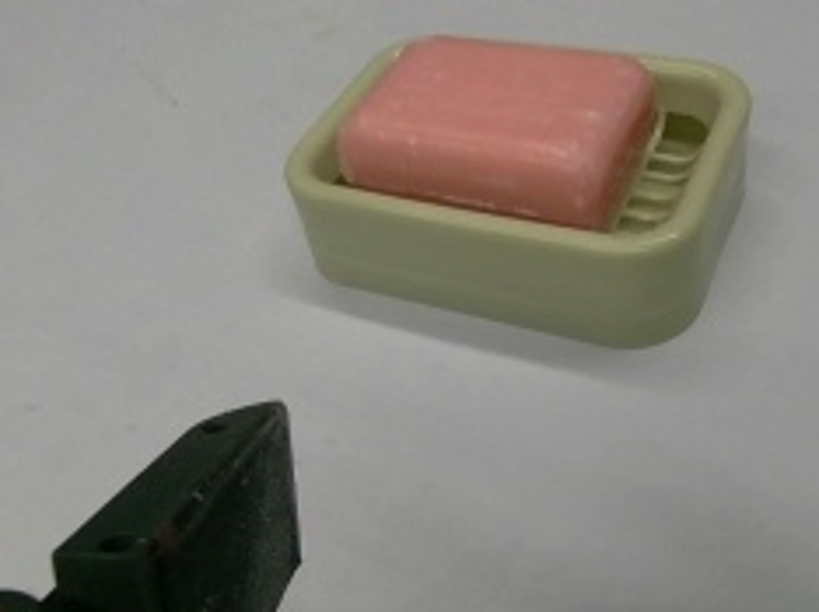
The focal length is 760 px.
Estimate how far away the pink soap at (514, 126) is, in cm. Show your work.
Real size ≈ 7.8 cm
Edge pixels: (362, 100), (641, 149)
Apparent size = √((641 - 362)² + (149 - 100)²) = 283 px
Depth = focal length × real size / apparent size = 760 × 7.8 / 283 = 20.9 cm
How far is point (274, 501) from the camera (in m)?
0.093
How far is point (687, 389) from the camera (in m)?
0.195
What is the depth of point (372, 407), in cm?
20.6
